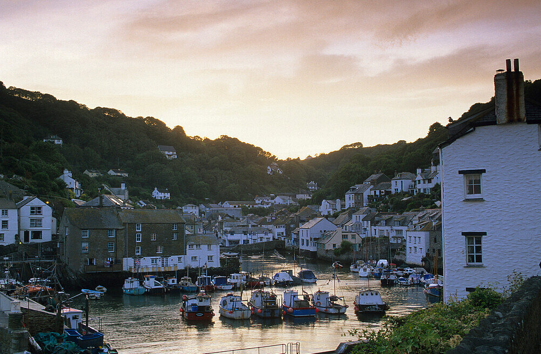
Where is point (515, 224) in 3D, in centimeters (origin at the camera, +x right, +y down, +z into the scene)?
(963, 186, 1780)

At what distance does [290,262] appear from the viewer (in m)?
73.0

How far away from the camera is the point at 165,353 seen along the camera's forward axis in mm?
25452

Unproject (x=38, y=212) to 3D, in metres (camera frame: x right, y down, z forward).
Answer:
(-29.59, 4.52, 57.13)

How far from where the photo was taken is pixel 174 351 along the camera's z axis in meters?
26.0

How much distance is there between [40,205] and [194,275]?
874 inches

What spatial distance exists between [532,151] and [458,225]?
4.06 meters

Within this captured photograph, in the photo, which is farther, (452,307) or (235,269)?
(235,269)

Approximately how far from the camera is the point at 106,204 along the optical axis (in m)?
63.0

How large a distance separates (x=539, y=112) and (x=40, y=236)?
57.1 meters

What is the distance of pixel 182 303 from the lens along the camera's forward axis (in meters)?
39.2

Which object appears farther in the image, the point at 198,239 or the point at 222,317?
the point at 198,239

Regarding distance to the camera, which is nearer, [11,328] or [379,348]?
[379,348]

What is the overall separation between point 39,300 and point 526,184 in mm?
33961

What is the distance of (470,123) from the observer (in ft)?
60.8

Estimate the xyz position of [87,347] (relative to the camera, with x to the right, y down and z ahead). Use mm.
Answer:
(-8897, 8293, 21922)

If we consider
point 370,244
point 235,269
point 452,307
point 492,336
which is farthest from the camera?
point 370,244

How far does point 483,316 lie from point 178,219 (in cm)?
4798

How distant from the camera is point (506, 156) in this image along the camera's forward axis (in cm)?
1809

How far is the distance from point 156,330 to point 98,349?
10816 mm

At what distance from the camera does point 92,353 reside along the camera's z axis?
68.0 ft

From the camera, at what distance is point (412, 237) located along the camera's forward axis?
202ft

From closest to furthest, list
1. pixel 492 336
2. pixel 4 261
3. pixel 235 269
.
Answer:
pixel 492 336
pixel 4 261
pixel 235 269
